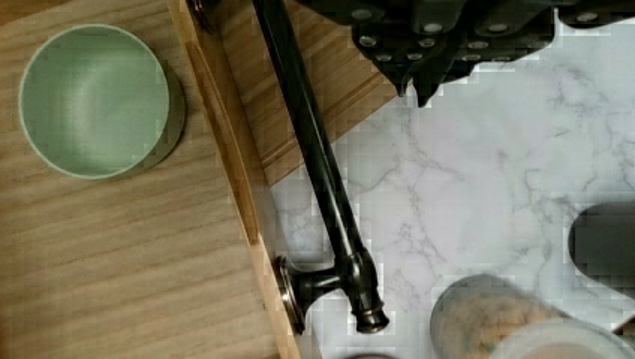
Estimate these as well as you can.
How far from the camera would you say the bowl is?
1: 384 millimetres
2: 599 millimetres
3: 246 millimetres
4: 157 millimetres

1

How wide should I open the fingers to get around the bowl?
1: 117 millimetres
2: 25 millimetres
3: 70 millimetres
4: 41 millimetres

1

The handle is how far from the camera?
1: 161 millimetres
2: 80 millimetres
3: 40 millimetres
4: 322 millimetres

4

